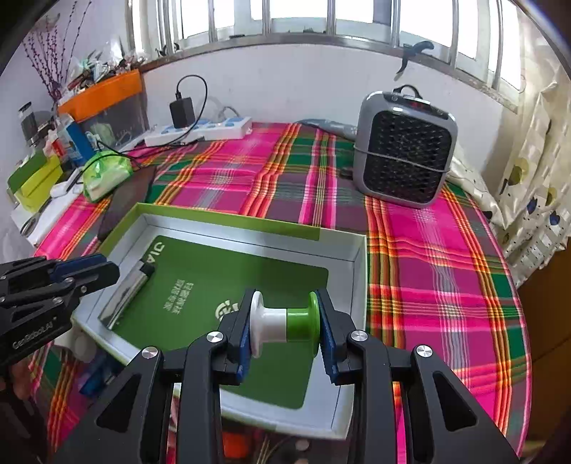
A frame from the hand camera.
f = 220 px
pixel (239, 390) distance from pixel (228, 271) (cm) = 10.1
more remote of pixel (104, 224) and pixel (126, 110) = pixel (126, 110)
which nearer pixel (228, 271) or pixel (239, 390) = pixel (239, 390)
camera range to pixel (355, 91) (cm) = 37.3
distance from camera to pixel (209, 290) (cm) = 17.4
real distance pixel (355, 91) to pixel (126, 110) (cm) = 59.8
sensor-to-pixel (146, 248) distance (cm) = 20.4
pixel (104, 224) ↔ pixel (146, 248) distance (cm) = 10.3
